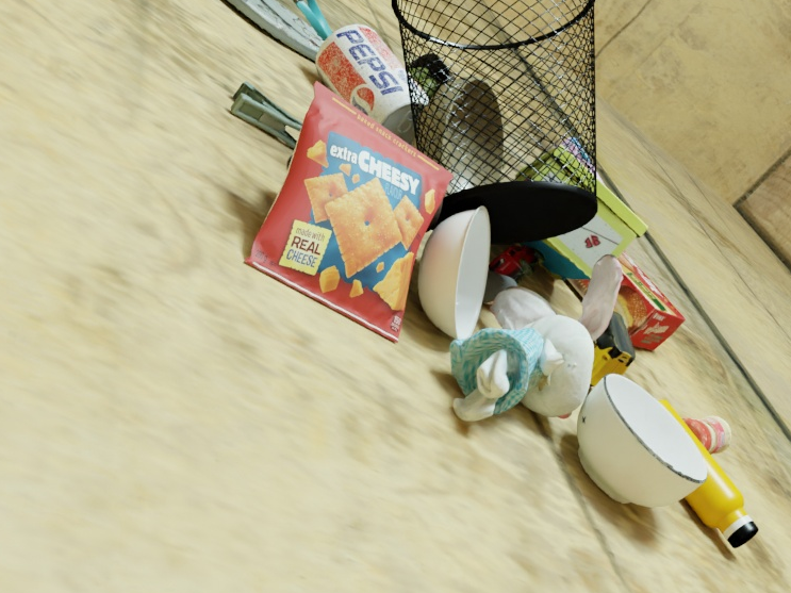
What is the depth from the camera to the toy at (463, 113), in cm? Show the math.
Edges: (436, 54), (437, 145)
Physical span across the view ≈ 11.3 cm
Span in the image = √((437 − 436)² + (145 − 54)²) = 91 px
Focal length ≈ 980 px
Depth = focal length × physical span / span in the image = 980 × 11.3 / 91 = 121.7 cm
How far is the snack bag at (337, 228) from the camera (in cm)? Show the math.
Edges: (388, 129), (320, 303)
Physical span across the view ≈ 13.3 cm
Span in the image = √((388 − 320)² + (303 − 129)²) = 187 px
Depth = focal length × physical span / span in the image = 980 × 13.3 / 187 = 69.7 cm
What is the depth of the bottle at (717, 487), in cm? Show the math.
Edges: (659, 401), (758, 530)
Physical span across the view ≈ 14.8 cm
Span in the image = √((758 − 659)² + (530 − 401)²) = 163 px
Depth = focal length × physical span / span in the image = 980 × 14.8 / 163 = 89.0 cm
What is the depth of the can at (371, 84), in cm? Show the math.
Edges: (316, 56), (412, 124)
Physical span across the view ≈ 12.5 cm
Span in the image = √((412 − 316)² + (124 − 56)²) = 118 px
Depth = focal length × physical span / span in the image = 980 × 12.5 / 118 = 103.8 cm
